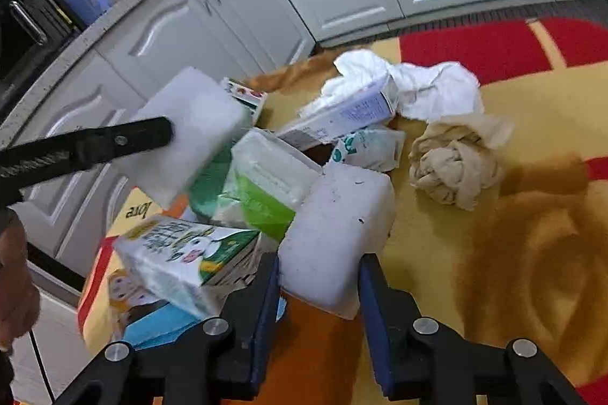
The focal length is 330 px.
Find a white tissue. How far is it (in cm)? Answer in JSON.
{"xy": [436, 91], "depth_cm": 21.6}
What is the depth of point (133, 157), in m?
0.168
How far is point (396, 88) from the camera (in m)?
0.200
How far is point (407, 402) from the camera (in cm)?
12.3
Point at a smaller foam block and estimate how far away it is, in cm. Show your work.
Position in the image: (346, 215)
Edges: (294, 218), (379, 252)
Size in pixels = sqrt((379 - 294)^2 + (252 - 218)^2) = 92 px
Actual size ≈ 3.9 cm
Depth = focal length * actual size / size in pixels = 330 * 3.9 / 92 = 14.0 cm
